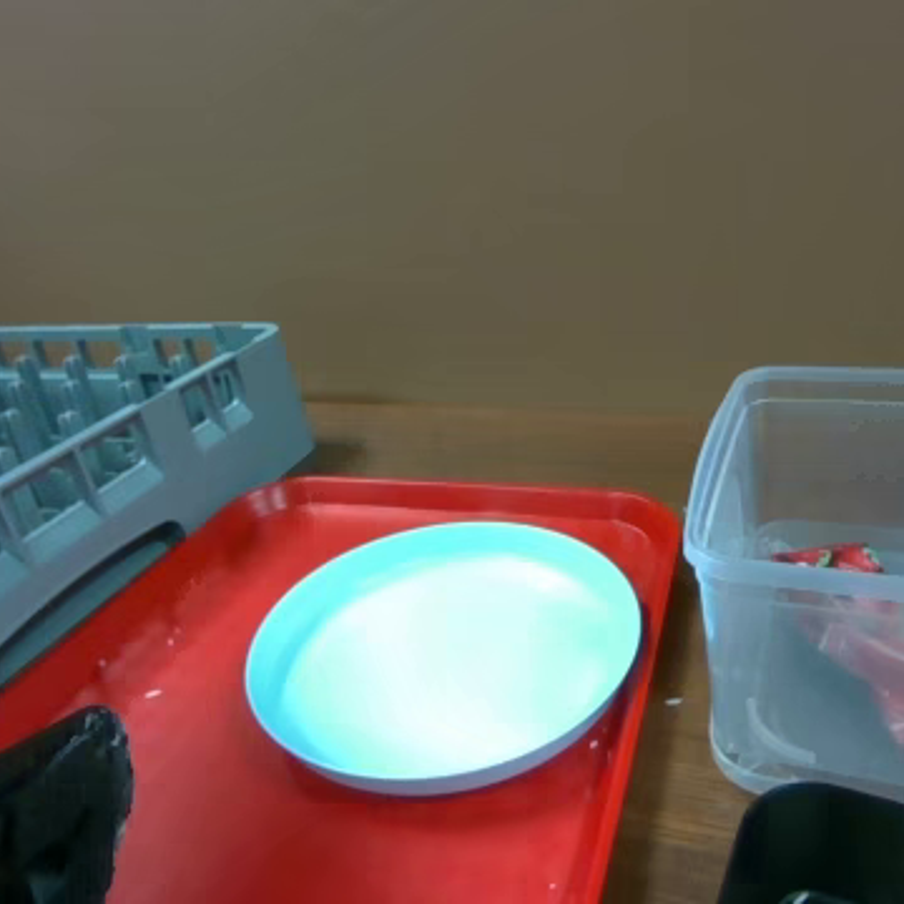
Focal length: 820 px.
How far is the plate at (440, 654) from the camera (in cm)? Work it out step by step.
Physical size ≈ 17.9 cm
Edge pixels: (253, 707), (638, 610)
Apparent size = √((638 - 253)² + (707 - 610)²) = 397 px
Distance = focal length × physical size / apparent size = 820 × 17.9 / 397 = 37.0 cm
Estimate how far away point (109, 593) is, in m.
0.46
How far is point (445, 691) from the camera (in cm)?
37.0
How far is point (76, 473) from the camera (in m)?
0.44
